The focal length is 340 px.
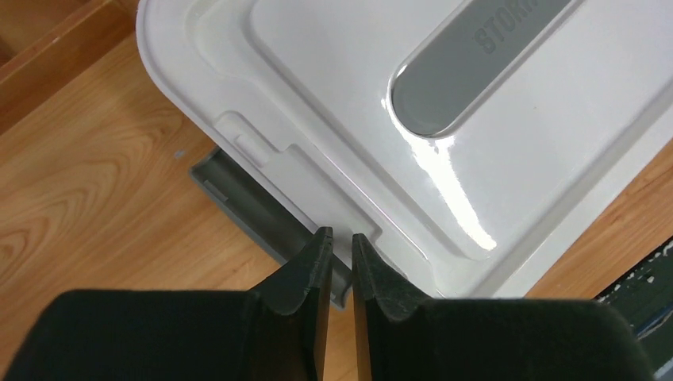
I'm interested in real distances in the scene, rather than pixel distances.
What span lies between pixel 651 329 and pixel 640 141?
0.342 m

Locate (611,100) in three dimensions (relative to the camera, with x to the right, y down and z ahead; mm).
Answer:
(126, -44, 159)

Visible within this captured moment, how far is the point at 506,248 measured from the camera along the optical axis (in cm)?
15.9

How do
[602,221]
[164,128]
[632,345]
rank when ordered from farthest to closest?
[602,221] > [164,128] > [632,345]

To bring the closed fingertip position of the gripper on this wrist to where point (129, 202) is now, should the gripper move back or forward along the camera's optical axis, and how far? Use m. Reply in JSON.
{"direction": "forward", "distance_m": 0.124}

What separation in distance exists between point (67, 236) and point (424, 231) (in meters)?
0.280

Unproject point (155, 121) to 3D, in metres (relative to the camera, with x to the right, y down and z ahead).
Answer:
(-0.148, -0.058, 0.269)

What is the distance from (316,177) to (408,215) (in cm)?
4.4

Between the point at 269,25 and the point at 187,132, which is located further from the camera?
the point at 187,132

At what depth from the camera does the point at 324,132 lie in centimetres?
14.1

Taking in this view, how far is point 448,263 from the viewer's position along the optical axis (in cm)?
15.6

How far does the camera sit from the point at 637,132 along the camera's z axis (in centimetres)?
16.0

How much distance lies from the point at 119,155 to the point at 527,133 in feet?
0.930

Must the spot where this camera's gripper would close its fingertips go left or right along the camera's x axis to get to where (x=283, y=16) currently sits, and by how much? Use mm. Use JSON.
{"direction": "left", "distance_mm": 22}

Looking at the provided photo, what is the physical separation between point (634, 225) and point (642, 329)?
118 mm

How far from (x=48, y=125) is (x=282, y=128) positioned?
23.4 cm

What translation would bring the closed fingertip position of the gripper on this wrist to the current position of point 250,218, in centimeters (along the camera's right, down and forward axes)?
(-4.4, -0.7, 1.7)

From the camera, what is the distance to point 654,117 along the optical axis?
16.0 cm

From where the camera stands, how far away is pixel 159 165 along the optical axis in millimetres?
274

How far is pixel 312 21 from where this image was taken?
0.442ft

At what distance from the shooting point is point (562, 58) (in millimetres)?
153

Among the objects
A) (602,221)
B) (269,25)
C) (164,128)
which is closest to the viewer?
(269,25)

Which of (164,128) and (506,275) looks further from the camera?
(164,128)

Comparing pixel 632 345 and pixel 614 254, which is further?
pixel 614 254

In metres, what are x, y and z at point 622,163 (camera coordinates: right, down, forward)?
(0.132, -0.014, 0.159)

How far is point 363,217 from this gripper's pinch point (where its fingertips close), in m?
0.013

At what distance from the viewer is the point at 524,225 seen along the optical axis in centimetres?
15.9
